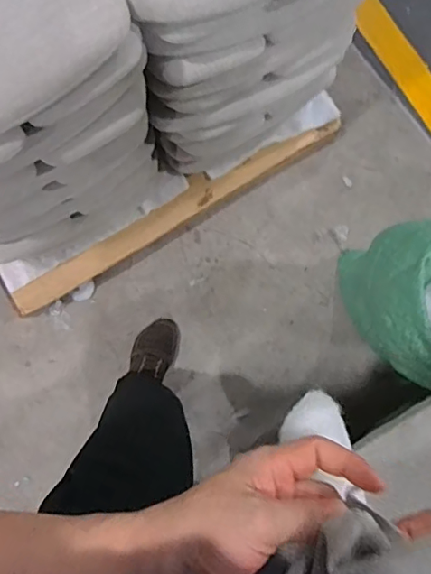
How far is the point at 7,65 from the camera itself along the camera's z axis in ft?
1.917

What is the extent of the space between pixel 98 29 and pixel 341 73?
1.088 metres

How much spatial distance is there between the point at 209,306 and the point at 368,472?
1027mm

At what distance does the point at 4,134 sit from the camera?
0.627m

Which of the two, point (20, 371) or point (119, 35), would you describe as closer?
point (119, 35)

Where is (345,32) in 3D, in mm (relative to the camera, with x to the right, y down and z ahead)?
(238, -473, 929)

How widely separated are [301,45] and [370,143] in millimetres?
700

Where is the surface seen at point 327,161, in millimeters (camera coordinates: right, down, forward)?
(324, -378, 1515)

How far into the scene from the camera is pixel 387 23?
1550 millimetres

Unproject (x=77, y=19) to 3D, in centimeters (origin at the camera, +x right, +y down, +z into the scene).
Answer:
(-17.0, -33.0, 58.4)

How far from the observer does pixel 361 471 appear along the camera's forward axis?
1.244 feet

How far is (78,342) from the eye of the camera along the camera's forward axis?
1.339 m

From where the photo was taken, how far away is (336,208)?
1.424 meters

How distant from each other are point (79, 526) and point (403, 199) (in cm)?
141.4

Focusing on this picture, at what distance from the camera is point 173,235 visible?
140.7 cm

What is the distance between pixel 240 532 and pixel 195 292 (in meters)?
1.077

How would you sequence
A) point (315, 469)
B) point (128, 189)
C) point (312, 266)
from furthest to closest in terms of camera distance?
point (312, 266) → point (128, 189) → point (315, 469)

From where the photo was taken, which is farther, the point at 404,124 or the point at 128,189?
the point at 404,124

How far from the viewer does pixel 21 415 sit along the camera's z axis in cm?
129.9

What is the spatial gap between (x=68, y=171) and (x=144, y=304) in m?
0.567

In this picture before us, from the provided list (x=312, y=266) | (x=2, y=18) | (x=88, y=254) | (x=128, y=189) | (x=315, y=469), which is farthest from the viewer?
(x=312, y=266)

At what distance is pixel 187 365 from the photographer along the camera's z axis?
4.509 ft

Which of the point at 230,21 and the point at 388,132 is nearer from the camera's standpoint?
the point at 230,21
